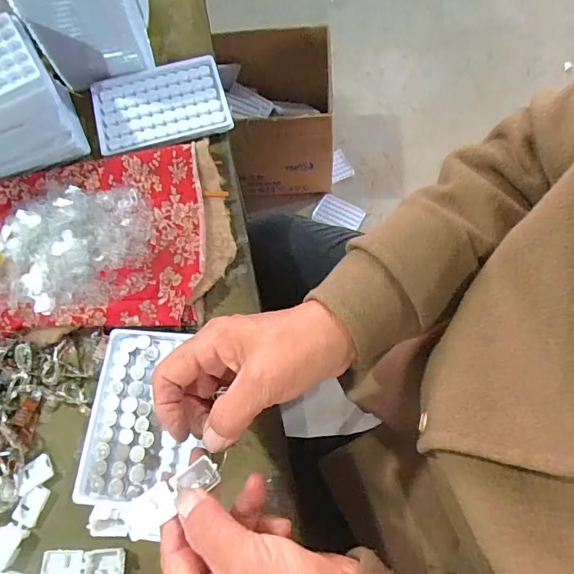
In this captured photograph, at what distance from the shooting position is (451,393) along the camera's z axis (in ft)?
0.78

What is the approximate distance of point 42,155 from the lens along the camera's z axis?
401mm

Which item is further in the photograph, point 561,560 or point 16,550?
point 16,550

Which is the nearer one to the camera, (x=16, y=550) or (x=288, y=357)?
(x=288, y=357)

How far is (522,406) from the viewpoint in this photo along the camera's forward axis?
8.37 inches

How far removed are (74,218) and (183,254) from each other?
102mm

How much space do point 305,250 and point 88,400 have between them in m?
0.25

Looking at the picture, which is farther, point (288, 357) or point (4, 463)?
point (4, 463)

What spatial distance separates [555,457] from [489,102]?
143.6 centimetres

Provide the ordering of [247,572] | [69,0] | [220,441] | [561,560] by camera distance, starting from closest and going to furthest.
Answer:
[561,560] < [247,572] < [220,441] < [69,0]

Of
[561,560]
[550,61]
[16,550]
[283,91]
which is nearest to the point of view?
[561,560]

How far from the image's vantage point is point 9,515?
0.31 meters

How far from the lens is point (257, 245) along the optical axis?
44.2cm

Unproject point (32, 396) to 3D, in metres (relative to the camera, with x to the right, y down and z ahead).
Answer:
(-0.203, 0.087, 0.338)

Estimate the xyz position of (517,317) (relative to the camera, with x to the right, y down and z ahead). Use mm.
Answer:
(124, 16, 230)

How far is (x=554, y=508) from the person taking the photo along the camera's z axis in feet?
0.64

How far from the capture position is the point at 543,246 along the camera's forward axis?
8.20 inches

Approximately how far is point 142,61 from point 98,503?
1.327ft

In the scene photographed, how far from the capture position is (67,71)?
425 mm

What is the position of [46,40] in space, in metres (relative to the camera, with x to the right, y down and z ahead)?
(-0.222, -0.228, 0.393)

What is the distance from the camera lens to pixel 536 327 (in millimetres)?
217

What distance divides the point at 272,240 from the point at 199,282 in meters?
0.12

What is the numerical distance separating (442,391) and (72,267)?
11.97 inches
